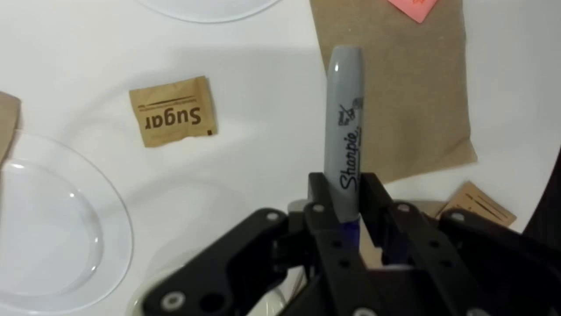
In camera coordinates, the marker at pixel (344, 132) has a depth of 15.3 cm.
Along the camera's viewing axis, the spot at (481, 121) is 26.6 cm out.
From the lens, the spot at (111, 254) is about 30.0 cm away.
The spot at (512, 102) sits 26.1 cm from the camera.
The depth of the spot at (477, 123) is 26.6 cm.
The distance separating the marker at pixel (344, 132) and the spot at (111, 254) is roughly 26.0 cm.
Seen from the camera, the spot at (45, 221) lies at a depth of 28.7 cm.
